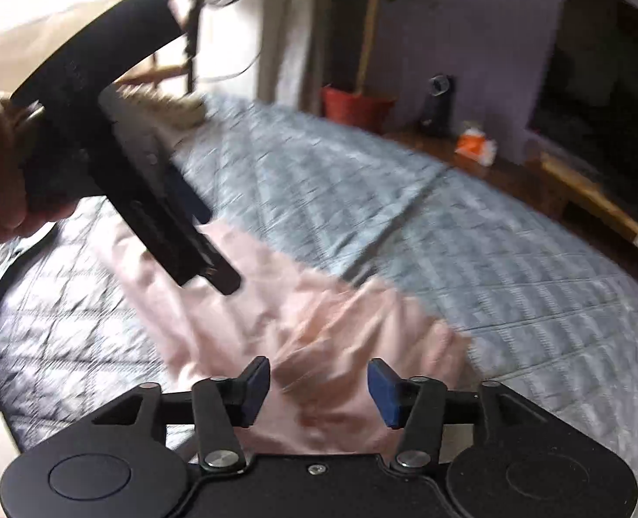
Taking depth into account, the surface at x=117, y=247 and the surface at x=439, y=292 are 30.0 cm apart.
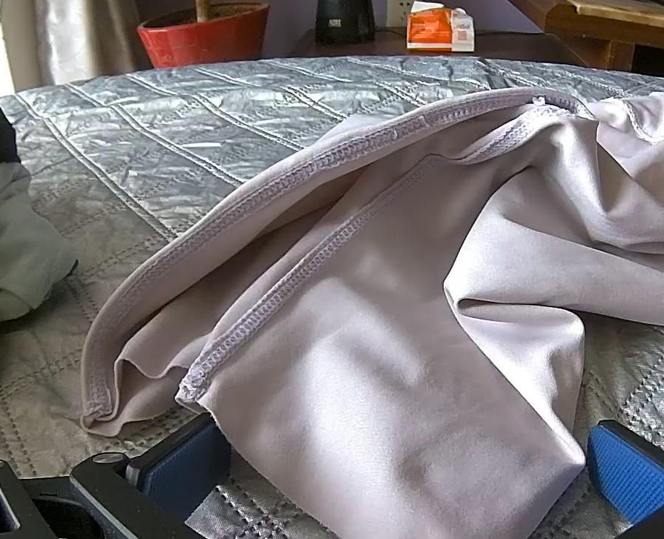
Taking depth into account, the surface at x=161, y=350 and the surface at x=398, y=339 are 7.6 cm apart.
